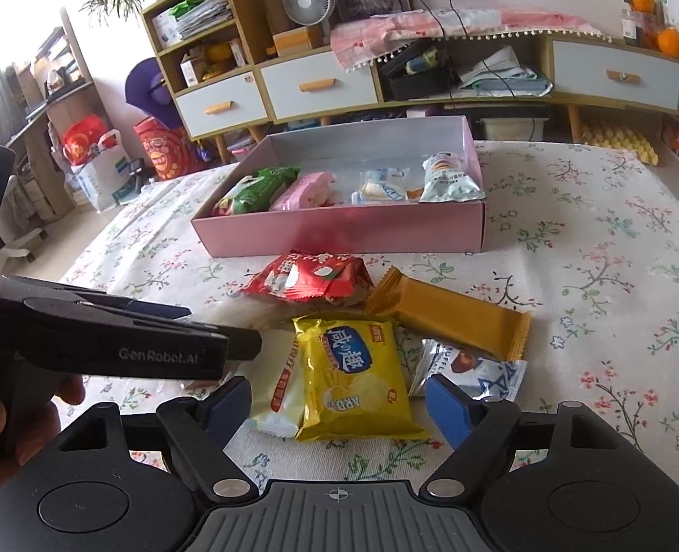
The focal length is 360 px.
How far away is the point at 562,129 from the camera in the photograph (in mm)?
983

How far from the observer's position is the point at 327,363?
0.185 metres

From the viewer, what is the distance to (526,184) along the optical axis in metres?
0.319

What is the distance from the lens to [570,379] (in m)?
0.169

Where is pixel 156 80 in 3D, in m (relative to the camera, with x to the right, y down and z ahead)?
(-0.722, -0.787, 1.171)

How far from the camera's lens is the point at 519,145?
0.382 m

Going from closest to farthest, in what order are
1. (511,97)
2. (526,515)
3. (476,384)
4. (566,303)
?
1. (526,515)
2. (476,384)
3. (566,303)
4. (511,97)

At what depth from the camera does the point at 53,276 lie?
1.273 meters

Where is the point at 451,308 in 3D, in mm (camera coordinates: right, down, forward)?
(68, 19, 214)

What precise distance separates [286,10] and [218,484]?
4.323ft

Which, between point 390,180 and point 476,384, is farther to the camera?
point 390,180

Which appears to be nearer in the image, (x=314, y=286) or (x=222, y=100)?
(x=314, y=286)

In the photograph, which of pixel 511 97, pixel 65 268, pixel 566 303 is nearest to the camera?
pixel 566 303

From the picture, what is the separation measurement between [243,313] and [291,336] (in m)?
0.033

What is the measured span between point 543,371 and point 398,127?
1.045ft

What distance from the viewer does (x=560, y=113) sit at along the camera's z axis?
0.936 metres

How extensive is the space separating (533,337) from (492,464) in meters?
0.160

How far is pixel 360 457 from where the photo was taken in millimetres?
169

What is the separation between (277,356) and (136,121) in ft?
6.093

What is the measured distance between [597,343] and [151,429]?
227mm

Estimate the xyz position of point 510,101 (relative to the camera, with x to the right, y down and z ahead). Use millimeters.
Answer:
(497, -517, 899)

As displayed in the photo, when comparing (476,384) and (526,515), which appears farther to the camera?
(476,384)

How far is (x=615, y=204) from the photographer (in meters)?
0.268
